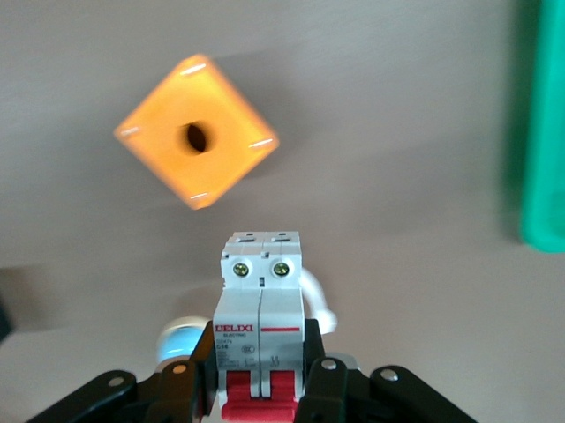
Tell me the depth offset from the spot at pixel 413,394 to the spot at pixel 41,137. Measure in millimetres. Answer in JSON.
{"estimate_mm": 186}
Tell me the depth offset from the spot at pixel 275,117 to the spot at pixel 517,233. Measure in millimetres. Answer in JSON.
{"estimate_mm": 55}
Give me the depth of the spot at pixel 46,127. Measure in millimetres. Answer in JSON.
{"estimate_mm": 281}
